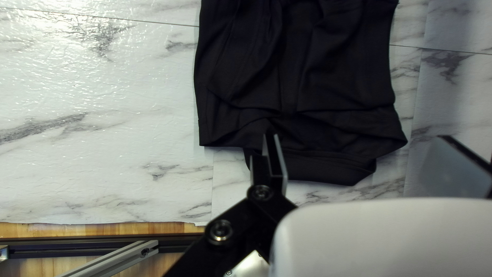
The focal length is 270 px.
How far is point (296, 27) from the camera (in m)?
0.37
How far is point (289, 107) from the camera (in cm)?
37.1
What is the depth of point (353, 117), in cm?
38.0
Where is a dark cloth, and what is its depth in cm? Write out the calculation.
Pixel: (293, 80)
Edges: (195, 92), (393, 92)
Size in pixels = 393 - 195 = 198 px
True size: about 27.8 cm
Distance = focal length * true size / size in pixels = 270 * 27.8 / 198 = 37.9 cm
